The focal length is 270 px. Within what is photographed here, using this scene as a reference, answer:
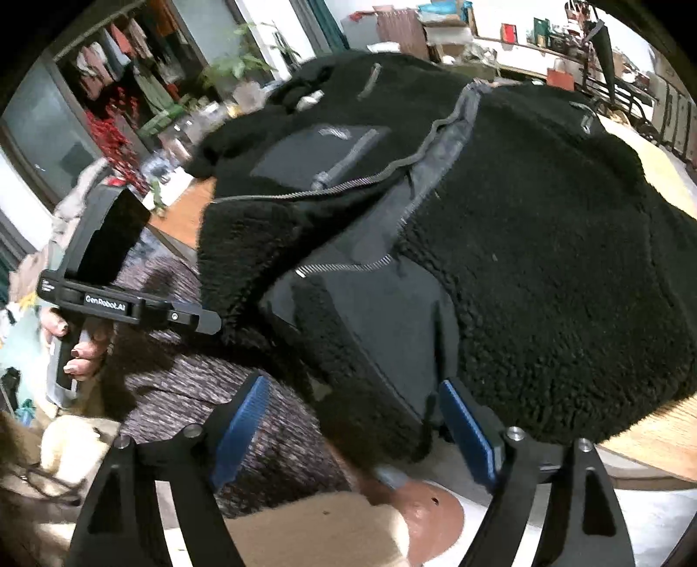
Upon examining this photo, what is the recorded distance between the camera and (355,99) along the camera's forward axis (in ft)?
1.34

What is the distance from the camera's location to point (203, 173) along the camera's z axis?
0.49 m

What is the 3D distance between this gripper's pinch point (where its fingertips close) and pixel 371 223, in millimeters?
147

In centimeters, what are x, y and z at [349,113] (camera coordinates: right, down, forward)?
(-0.2, -33.9, 39.2)

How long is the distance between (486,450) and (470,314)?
0.388ft

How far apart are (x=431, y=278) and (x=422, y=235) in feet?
0.13

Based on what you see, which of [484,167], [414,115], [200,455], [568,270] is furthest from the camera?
[414,115]

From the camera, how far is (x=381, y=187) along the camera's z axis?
243 mm

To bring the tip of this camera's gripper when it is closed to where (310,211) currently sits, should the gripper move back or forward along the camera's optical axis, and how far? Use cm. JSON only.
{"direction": "forward", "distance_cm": 10.2}

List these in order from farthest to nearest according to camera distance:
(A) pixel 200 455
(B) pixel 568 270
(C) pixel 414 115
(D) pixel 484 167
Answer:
(C) pixel 414 115, (D) pixel 484 167, (B) pixel 568 270, (A) pixel 200 455

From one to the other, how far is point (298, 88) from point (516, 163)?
55.2 cm

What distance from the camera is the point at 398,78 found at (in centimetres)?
39.7

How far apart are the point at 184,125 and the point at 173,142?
60 millimetres

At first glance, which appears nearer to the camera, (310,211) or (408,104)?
(310,211)

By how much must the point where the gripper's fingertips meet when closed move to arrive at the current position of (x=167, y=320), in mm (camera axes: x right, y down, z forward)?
(-149, -23, 50)

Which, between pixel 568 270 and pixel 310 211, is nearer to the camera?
pixel 568 270

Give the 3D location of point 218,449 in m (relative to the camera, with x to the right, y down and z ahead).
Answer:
(-0.041, 0.045, 0.066)

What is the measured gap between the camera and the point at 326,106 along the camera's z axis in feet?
1.40

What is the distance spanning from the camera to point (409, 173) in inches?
9.77

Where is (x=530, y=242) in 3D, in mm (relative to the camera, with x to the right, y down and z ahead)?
(145, -49, 177)

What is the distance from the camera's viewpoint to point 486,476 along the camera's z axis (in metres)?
0.06

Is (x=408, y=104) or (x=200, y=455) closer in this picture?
(x=200, y=455)

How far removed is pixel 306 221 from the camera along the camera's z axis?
231mm

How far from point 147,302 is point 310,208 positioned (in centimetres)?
16.3

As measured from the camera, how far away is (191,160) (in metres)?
0.49

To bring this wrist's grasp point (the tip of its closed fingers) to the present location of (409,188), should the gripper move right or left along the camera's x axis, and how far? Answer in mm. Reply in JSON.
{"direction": "right", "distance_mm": 56}

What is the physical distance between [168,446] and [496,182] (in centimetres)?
29.4
